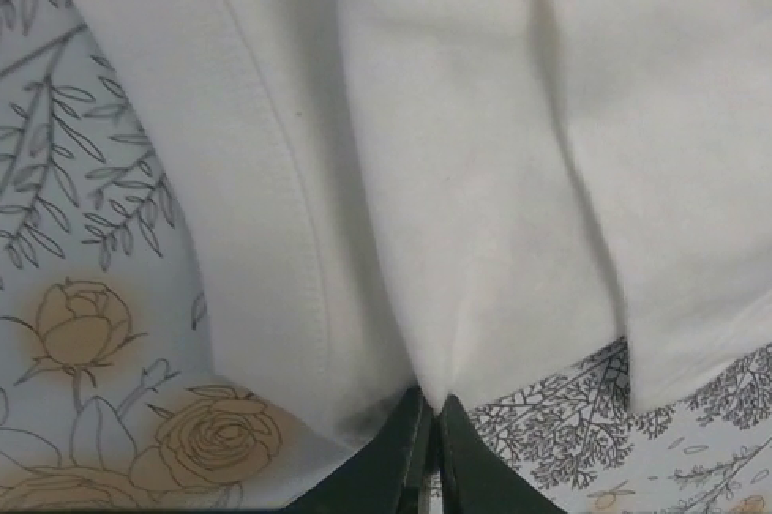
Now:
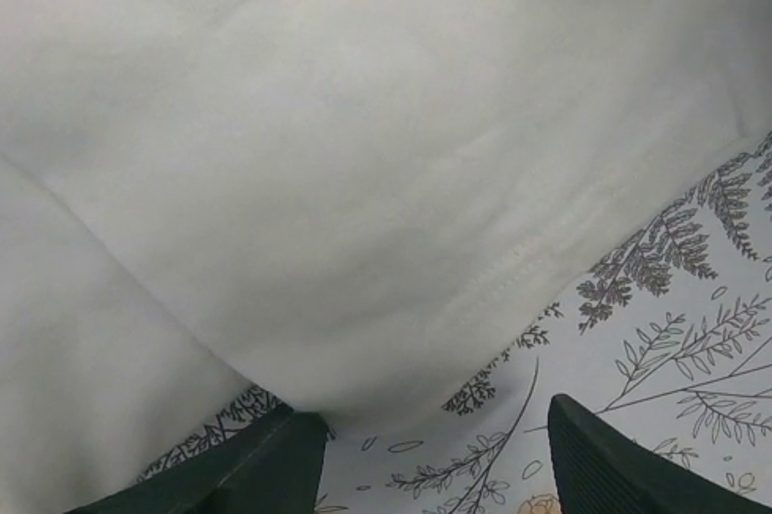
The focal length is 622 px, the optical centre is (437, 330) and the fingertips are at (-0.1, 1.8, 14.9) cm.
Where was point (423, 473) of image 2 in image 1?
[695, 471]
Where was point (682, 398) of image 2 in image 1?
out of view
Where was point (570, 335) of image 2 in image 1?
out of view
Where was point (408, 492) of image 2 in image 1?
[678, 484]
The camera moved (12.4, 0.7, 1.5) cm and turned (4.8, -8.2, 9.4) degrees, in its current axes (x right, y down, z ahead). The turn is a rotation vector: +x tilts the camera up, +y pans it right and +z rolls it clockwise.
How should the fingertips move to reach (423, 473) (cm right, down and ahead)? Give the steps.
Match in image 1: (695, 471)
Lens distortion: small
With the camera's turn undone = (695, 471) rotated by (-4.8, 8.2, -9.4) degrees = (840, 483)
Disparity in x = 840 - 423 = 417 px
Pixels from centre = 840 - 437 = 403 px
Depth = (focal length * move right - pixels from centre * move ahead) / disparity = (622 * 12.4 - 403 * 1.5) / 417 = (7712.8 - 604.5) / 417 = 7108.3 / 417 = 17.0 cm
Right of the camera = (x - centre x) * depth / focal length = (423 - 437) * 17.0 / 622 = -0.4 cm
Down from the camera = (y - centre y) * depth / focal length = (473 - 330) * 17.0 / 622 = 3.9 cm
Offset = (right, down, depth) - fingertips = (-0.4, 3.9, 17.0) - (-0.1, 1.8, 14.9) = (-0.3, 2.1, 2.1) cm
Would the fingertips close on that exact spot? no
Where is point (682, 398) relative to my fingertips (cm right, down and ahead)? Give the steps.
Match in image 1: out of view, so can't triangulate
Depth ≈ 18.1 cm
Right of the camera = (x - centre x) * depth / focal length = (682 - 437) * 18.1 / 622 = 7.1 cm
Down from the camera = (y - centre y) * depth / focal length = (398 - 330) * 18.1 / 622 = 2.0 cm
Offset = (right, down, depth) - fingertips = (7.1, 2.0, 18.1) - (-0.1, 1.8, 14.9) = (7.2, 0.2, 3.2) cm
Would the fingertips close on that exact spot? no
